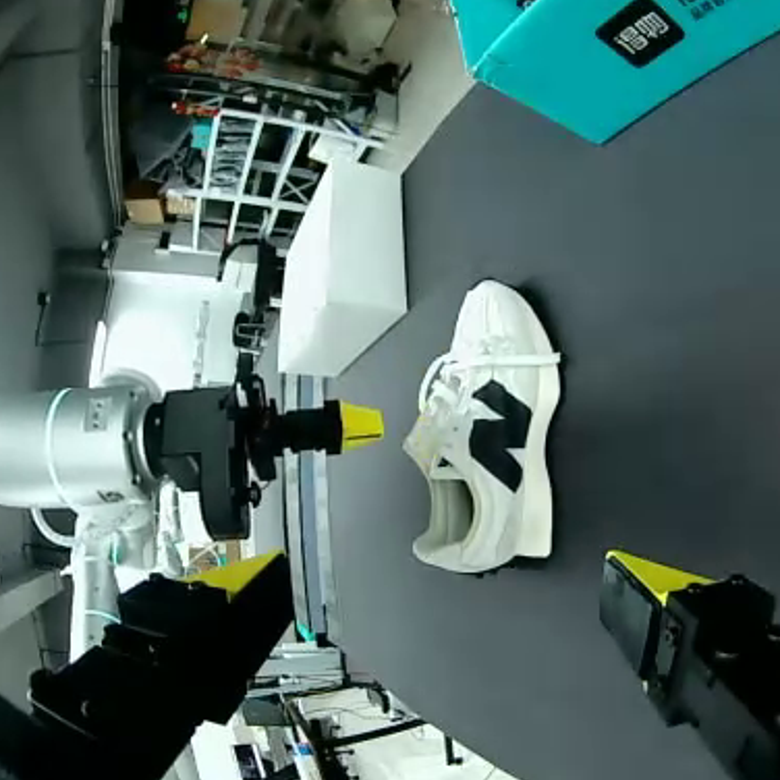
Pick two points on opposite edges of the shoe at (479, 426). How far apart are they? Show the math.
Physical size ≈ 12.2 cm
Edge pixels: (416, 423), (547, 430)
Size in pixels = √((547 − 416)² + (430 − 423)²) = 131 px
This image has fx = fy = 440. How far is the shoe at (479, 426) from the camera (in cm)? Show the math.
Depth = focal length × physical size / size in pixels = 440 × 12.2 / 131 = 41.0 cm
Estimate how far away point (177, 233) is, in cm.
420.4
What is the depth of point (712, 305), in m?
0.271
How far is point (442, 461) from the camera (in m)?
0.388
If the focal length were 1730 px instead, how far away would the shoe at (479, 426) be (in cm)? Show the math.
Depth = focal length × physical size / size in pixels = 1730 × 12.2 / 131 = 161.1 cm
